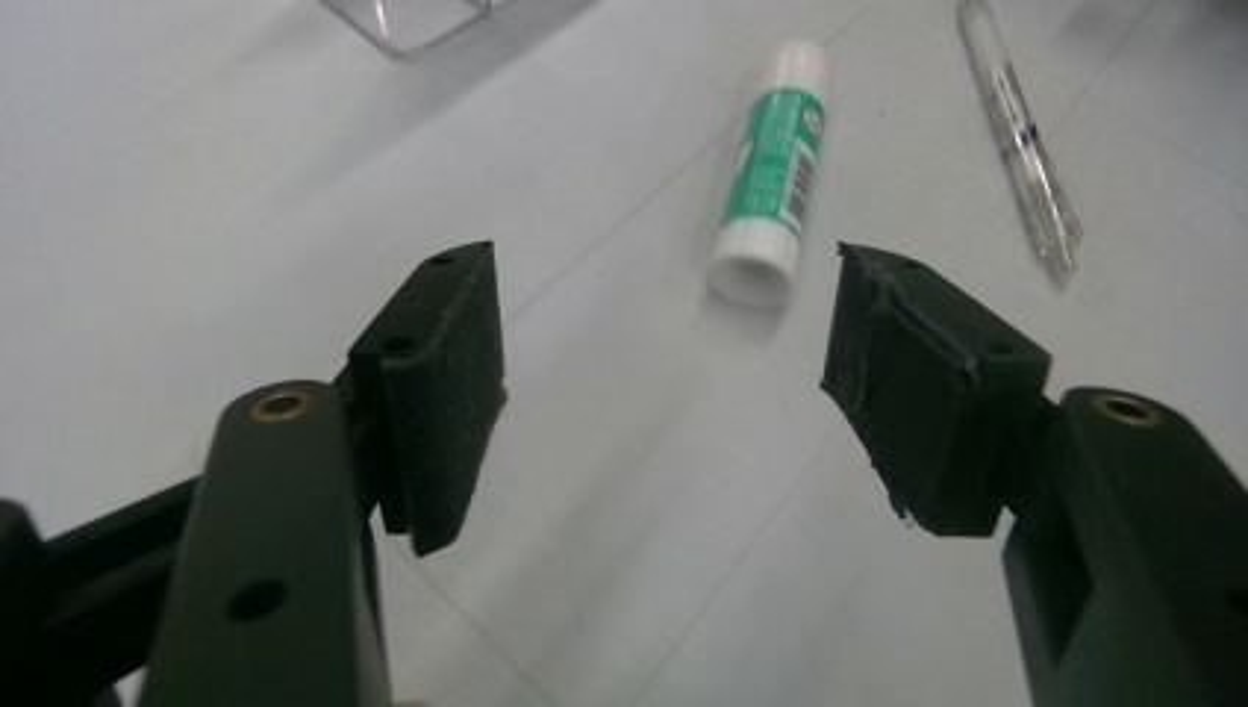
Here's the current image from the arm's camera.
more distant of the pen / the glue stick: the pen
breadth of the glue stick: 2.3 centimeters
